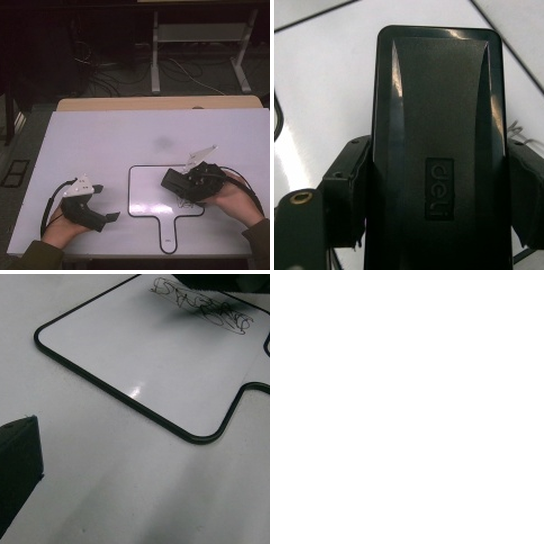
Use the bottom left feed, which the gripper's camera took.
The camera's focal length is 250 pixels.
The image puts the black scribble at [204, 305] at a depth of 26 centimeters.
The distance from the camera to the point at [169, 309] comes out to 24 centimeters.
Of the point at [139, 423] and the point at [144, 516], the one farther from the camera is the point at [139, 423].
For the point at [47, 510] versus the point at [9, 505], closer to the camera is the point at [9, 505].
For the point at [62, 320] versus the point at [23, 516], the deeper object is the point at [62, 320].
